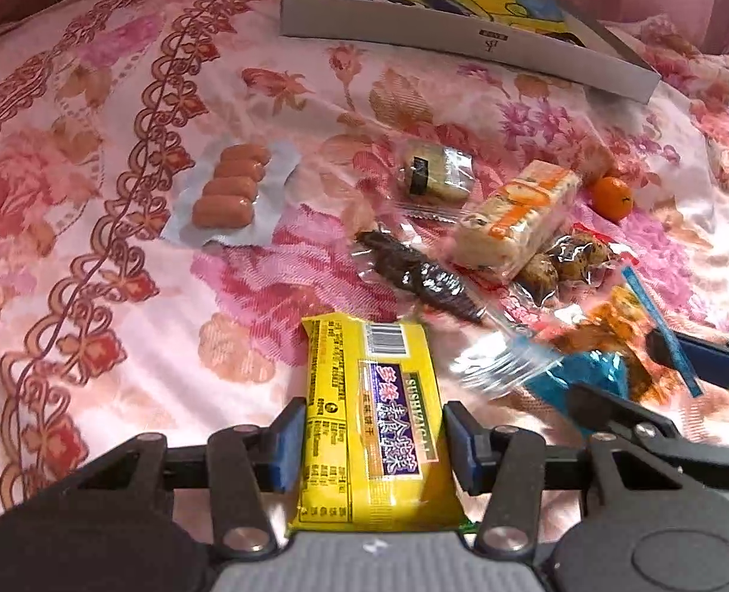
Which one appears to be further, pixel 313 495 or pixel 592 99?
pixel 592 99

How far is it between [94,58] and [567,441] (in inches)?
15.83

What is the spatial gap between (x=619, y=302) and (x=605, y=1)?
1.972ft

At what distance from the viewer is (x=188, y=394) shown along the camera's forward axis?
0.16 m

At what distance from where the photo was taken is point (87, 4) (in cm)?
35.9

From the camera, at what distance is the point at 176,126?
255 millimetres

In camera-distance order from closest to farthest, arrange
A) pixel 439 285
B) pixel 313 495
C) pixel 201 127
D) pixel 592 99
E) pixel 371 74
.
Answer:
pixel 313 495
pixel 439 285
pixel 201 127
pixel 371 74
pixel 592 99

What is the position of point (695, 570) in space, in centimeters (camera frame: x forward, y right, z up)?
(4.0, 4.7, -3.9)

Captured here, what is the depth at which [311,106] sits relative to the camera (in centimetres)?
28.2

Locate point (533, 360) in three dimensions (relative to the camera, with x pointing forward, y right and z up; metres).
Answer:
(0.184, 0.074, -0.028)

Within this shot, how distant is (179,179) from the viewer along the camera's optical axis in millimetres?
241

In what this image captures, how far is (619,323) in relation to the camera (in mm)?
185

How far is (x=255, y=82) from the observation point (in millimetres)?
276

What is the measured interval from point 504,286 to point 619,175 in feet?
0.65

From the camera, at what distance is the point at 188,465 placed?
0.09 m

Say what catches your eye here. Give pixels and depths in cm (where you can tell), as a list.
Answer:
- floral bedspread (45, 189): 21.0 cm
- clear pack (227, 195)

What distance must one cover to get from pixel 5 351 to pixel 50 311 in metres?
0.03

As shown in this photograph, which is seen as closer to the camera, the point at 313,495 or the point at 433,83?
the point at 313,495
